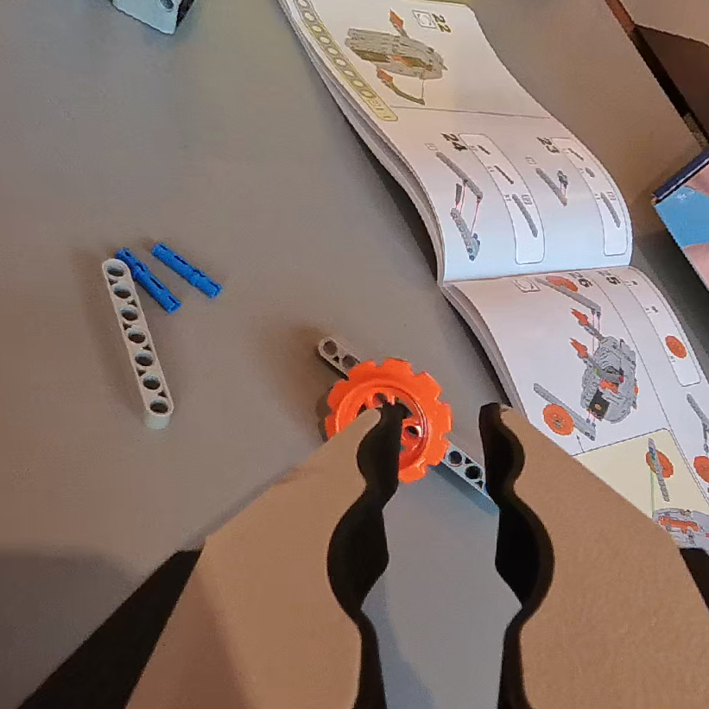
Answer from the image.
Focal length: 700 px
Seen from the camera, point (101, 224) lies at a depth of 249 mm.
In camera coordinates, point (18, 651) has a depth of 166 mm.
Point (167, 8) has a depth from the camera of 310 mm.
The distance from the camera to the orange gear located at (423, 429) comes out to 211 mm.
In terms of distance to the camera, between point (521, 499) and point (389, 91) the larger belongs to point (389, 91).
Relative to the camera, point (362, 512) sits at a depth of 101 mm.
